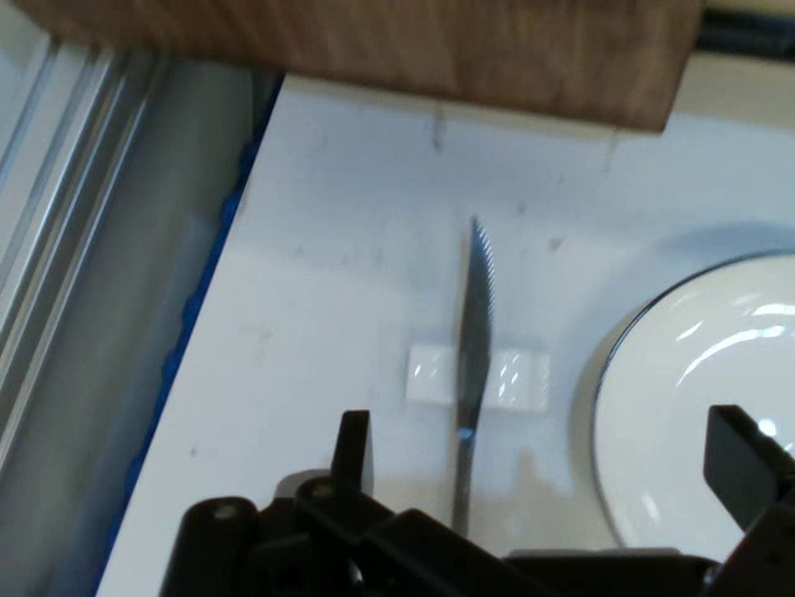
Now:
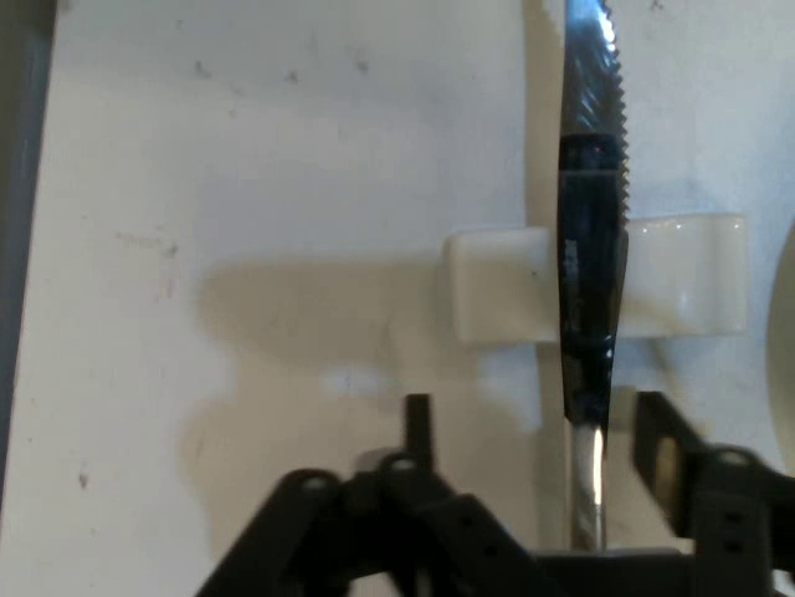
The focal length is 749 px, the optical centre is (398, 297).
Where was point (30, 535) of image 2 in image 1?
[157, 483]
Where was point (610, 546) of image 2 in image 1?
[473, 531]
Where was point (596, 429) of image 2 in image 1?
[468, 455]
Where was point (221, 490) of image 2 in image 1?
[267, 470]
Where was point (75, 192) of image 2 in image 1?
[225, 301]
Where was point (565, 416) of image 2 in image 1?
[455, 449]
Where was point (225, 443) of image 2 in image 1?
[274, 444]
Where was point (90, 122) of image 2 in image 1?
[241, 267]
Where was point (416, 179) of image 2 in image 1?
[398, 317]
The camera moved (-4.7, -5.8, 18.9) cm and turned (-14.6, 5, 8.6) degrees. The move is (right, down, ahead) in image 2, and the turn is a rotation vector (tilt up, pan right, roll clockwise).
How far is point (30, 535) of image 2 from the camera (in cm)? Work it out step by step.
Same point in image 1: (157, 483)
Lens distortion: small
Corrected for the turn = (157, 483) rotated by (14.6, -5, -8.6) degrees = (109, 330)
Shift in y = 330 - 535 = -205 px
Pixels from centre = 330 - 297 = 33 px
Depth = (focal length * move down - pixels from centre * move ahead) / shift = (749 * (-5.8) - 33 * 18.9) / (-205) = (-4344.2 - 623.7) / (-205) = -4967.9 / (-205) = 24.2 cm
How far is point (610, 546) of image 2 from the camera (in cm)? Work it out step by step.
Same point in image 1: (473, 531)
Lens distortion: small
Corrected for the turn = (473, 531) rotated by (14.6, -5, -8.6) degrees = (424, 325)
Shift in y = 325 - 546 = -221 px
Pixels from centre = 325 - 297 = 28 px
Depth = (focal length * move down - pixels from centre * move ahead) / shift = (749 * (-5.8) - 28 * 18.9) / (-221) = (-4344.2 - 529.2) / (-221) = -4873.4 / (-221) = 22.1 cm
